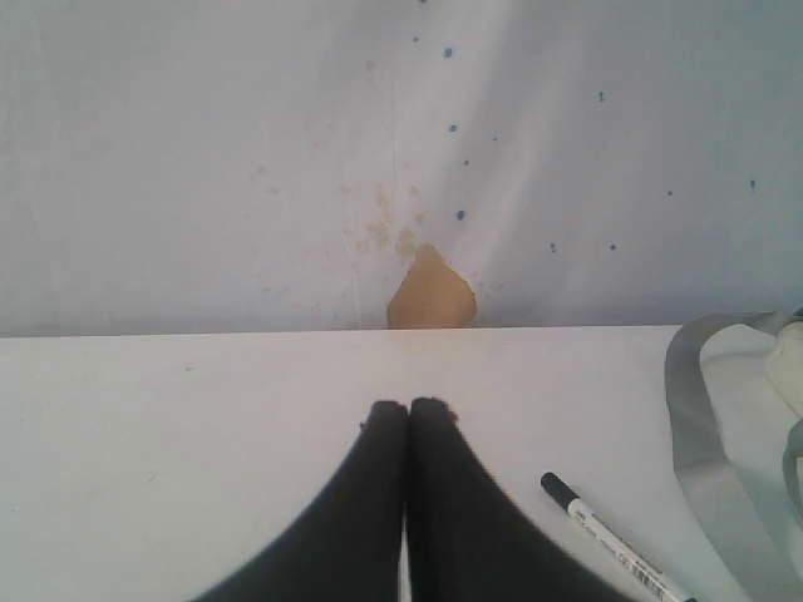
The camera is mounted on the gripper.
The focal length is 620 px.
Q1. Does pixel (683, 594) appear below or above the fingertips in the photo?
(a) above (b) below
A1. b

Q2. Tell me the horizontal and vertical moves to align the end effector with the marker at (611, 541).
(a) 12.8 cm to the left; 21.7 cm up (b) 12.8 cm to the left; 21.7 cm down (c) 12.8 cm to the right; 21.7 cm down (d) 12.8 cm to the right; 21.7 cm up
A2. c

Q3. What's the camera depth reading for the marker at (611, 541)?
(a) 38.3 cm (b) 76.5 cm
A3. a

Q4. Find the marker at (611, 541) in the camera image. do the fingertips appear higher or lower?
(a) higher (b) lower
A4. a

